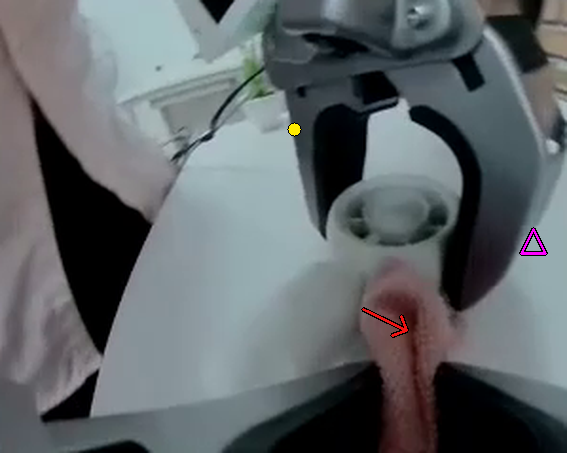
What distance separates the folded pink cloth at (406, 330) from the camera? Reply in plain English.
Its depth is about 3.1 inches.

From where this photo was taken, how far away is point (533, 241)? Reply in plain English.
Approximately 5.0 inches.

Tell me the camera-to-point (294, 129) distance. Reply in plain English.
Somewhere near 5.9 inches.

